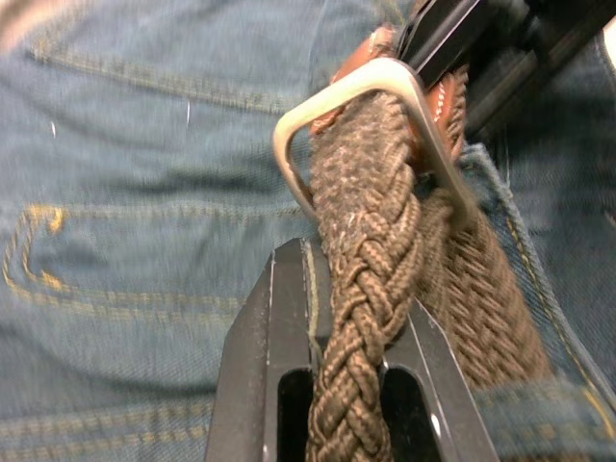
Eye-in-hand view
* **the braided belt at (x=371, y=318) distance from viewpoint (mm):** 62
* **depth reading for the buckle at (x=387, y=73) (mm):** 83
* **distance between the braided belt at (x=371, y=318) and the spot at pixel (x=164, y=305) (mm):** 91
* **the spot at pixel (x=353, y=132) camera depth (mm):** 91
* **greater camera distance (the spot at pixel (x=164, y=305), the spot at pixel (x=167, y=44)):** spot at pixel (x=167, y=44)
* **the spot at pixel (x=55, y=123) depth value (mm):** 192
